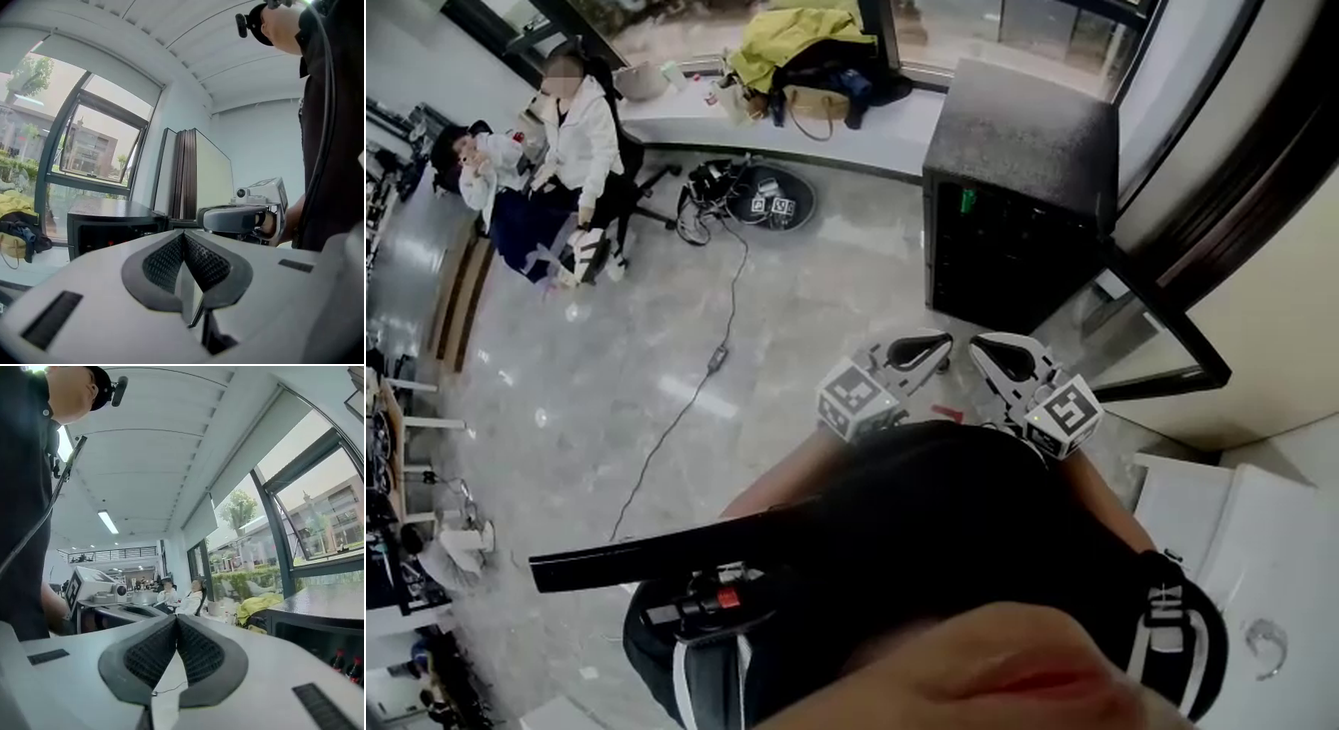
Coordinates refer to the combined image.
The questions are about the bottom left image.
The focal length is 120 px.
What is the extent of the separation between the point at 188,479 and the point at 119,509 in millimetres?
1683

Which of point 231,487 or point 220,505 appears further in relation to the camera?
point 220,505

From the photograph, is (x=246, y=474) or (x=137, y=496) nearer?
(x=246, y=474)

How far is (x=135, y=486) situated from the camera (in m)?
2.058

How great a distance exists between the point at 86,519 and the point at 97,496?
0.940 metres

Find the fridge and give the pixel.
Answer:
(345, 622)

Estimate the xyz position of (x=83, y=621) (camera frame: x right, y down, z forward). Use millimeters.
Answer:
(-156, 115, 143)

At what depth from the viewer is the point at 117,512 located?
2659 millimetres

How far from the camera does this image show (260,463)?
104.5 centimetres

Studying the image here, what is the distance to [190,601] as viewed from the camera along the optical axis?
5.579 ft

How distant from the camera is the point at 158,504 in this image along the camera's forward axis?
271.8 cm

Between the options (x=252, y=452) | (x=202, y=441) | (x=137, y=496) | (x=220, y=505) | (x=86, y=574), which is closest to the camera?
(x=86, y=574)

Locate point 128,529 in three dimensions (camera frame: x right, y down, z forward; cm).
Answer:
(-162.6, -58.1, 353.0)

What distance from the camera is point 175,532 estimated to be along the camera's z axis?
354.4 centimetres

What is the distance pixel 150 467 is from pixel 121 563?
3393 millimetres

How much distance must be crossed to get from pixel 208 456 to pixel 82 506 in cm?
254.1

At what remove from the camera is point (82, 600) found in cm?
15.8

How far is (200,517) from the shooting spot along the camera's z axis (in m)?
2.356
